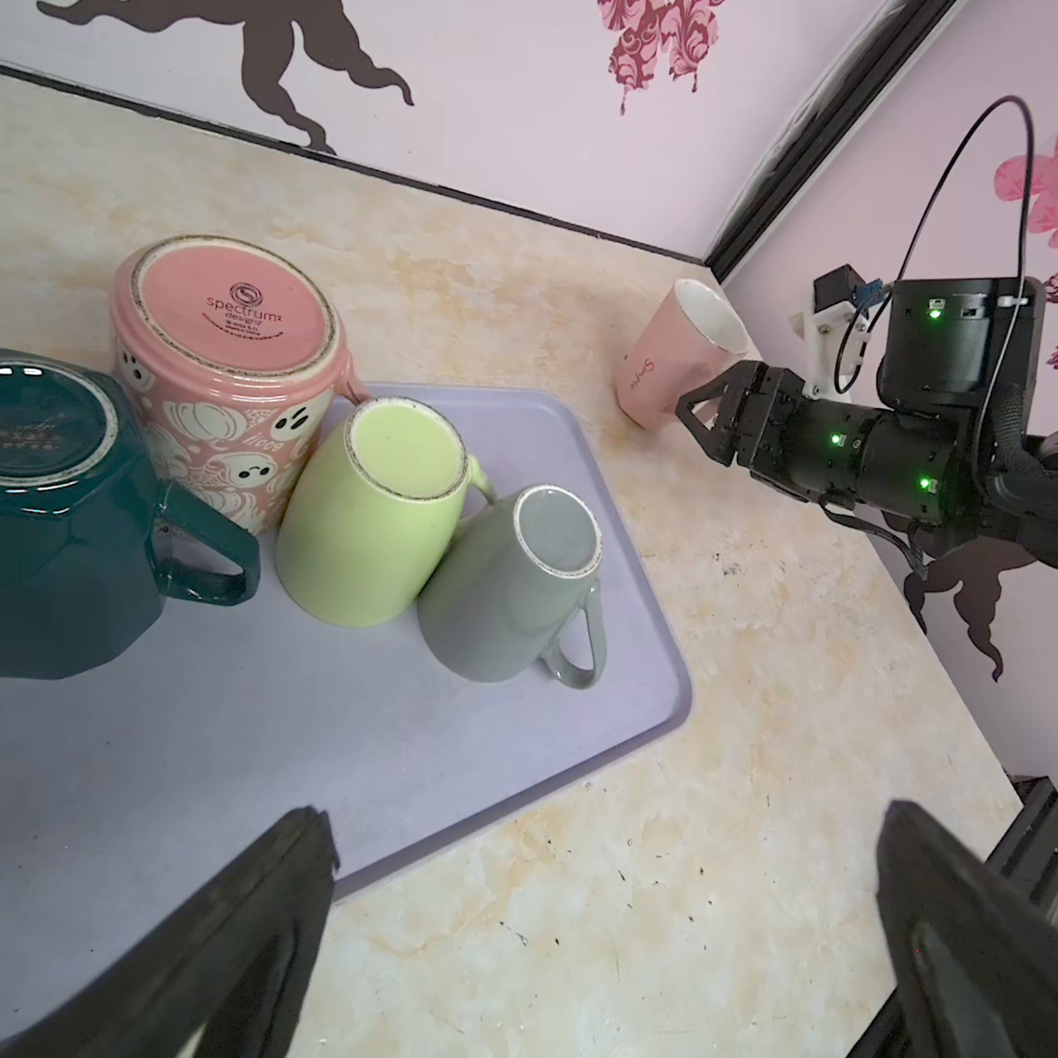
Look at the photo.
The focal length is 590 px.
Q1. If a robot asked for the item further right, in the camera's view, chose wrongly, which did it take, the pale pink mug at (692, 343) or the grey mug at (504, 592)?
A: the pale pink mug
B: the grey mug
A1. B

Q2. Sweeping your eyes across the image from right to left, which do you reach first, the pale pink mug at (692, 343) or the grey mug at (504, 592)?
A: the pale pink mug
B: the grey mug
A2. A

Q3. A shout from the camera bounces off each object. Which of the pale pink mug at (692, 343) or the pink ghost-print mug at (234, 361) sends its echo back quicker?
A: the pale pink mug
B: the pink ghost-print mug
A3. B

Q4. Which direction, right or left, would you tug the lilac tray at (63, 802) to get it nearer the middle of the image?
A: left
B: right
A4. B

